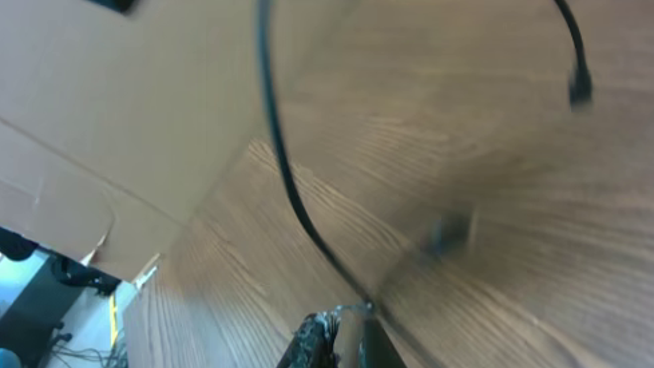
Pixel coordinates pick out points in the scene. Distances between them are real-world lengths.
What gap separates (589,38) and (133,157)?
0.728 meters

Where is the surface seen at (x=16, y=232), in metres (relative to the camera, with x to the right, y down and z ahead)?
(-0.519, 0.081, 0.755)

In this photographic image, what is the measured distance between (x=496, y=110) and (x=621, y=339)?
0.257 metres

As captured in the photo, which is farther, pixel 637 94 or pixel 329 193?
pixel 329 193

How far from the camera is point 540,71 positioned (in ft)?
1.442

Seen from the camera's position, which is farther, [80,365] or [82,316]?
[82,316]

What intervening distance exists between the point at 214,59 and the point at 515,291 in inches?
26.53

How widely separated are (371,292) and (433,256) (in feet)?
0.253

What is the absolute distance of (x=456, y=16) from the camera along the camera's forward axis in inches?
23.91

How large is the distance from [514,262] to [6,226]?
2.598 feet

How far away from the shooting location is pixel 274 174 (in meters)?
0.728

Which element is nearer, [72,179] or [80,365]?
[72,179]

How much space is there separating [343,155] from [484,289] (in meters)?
0.309

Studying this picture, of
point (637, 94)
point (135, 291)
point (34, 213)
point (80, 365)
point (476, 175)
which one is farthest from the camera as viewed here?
point (80, 365)

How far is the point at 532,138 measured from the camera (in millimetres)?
402

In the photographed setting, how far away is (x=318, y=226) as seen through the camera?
0.564 meters

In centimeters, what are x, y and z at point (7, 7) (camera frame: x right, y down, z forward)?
(-47.0, -26.0, 66.0)

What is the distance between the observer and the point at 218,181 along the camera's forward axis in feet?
2.886

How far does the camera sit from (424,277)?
405 mm

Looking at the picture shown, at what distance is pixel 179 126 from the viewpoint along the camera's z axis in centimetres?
82.1

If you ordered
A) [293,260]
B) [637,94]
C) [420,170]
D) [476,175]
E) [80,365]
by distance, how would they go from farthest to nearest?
[80,365], [293,260], [420,170], [476,175], [637,94]

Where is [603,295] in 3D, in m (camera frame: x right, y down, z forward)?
(0.193, 0.077, 0.289)

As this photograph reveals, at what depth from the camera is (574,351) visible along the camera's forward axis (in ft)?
0.932
